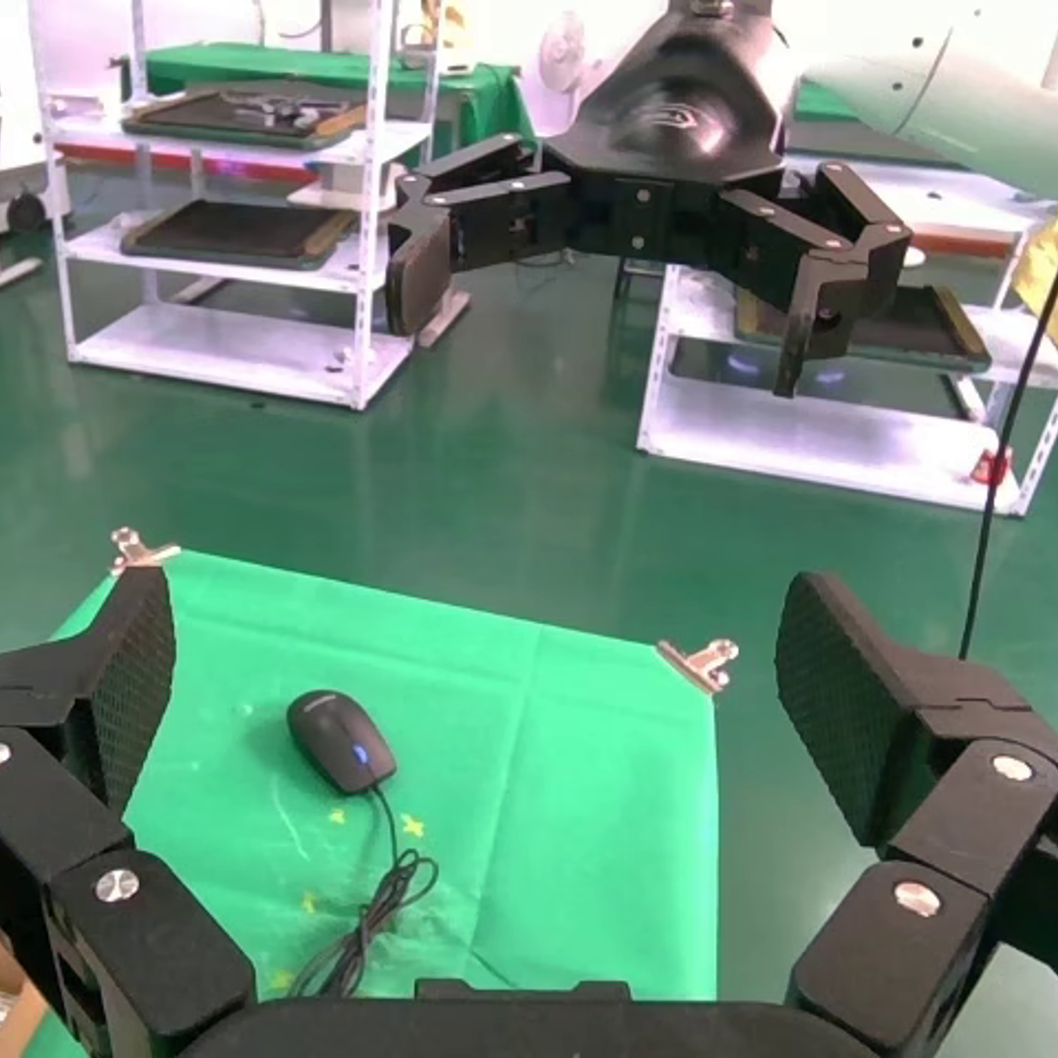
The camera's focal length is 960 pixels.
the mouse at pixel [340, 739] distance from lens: 75 cm.
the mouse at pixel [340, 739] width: 5 cm.
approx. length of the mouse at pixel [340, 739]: 9 cm.
